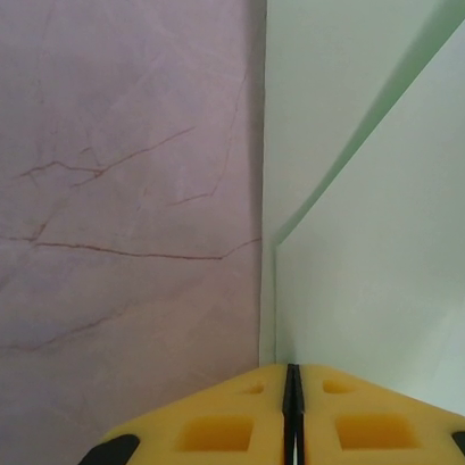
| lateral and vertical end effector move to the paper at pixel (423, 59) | 28 mm to the right, 61 mm up |
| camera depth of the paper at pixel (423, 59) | 95 mm |
